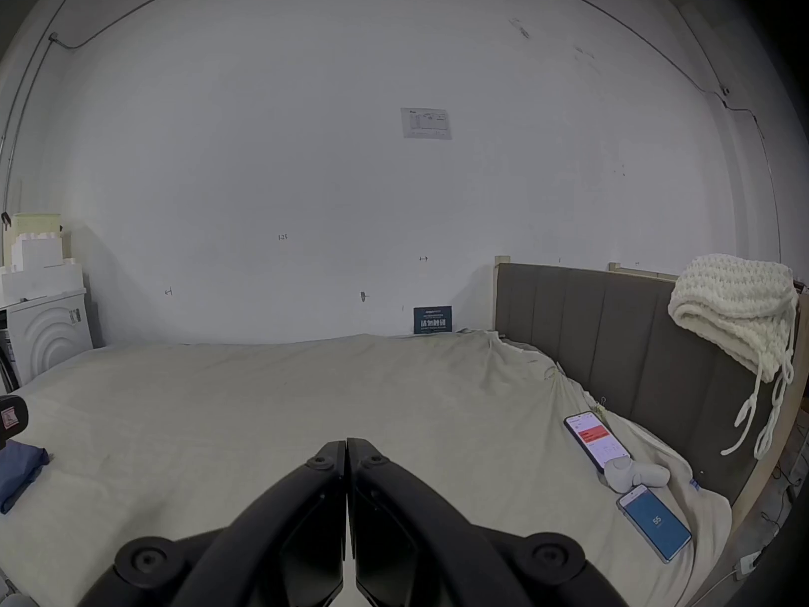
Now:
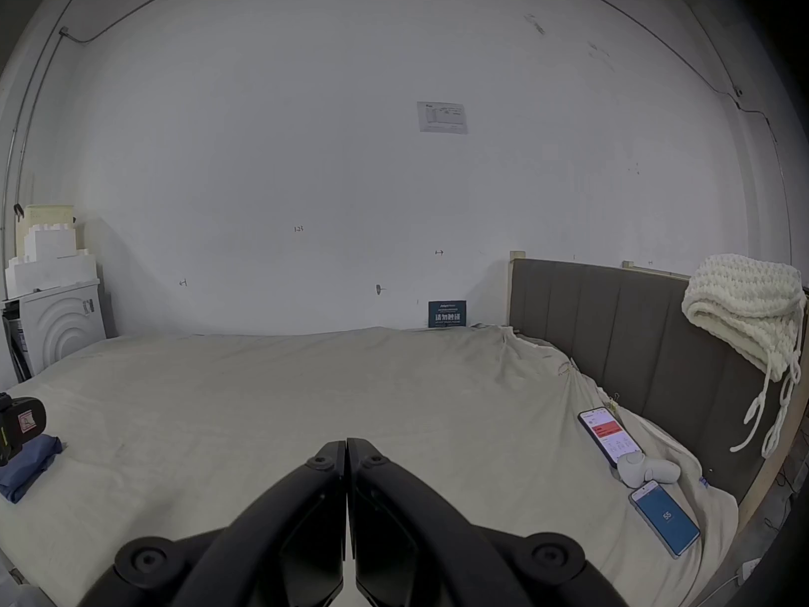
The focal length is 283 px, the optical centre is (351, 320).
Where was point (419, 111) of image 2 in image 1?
[402, 117]
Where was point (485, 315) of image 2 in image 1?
[471, 320]
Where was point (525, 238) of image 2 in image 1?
[510, 243]
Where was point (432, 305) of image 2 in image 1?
[417, 311]
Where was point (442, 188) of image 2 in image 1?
[426, 195]
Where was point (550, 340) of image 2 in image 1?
[536, 344]
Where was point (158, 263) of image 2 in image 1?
[144, 272]
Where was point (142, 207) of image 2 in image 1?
[128, 215]
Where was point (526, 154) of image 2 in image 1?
[510, 159]
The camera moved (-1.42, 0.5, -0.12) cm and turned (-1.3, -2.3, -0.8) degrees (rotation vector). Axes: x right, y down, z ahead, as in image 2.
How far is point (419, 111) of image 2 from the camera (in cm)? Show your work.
Same point in image 1: (402, 117)
Lens distortion: too large to triangulate
Depth by eye: about 103.2 cm
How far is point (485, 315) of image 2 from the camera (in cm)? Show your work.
Same point in image 1: (471, 320)
Lens distortion: too large to triangulate
Depth by eye: about 122.3 cm
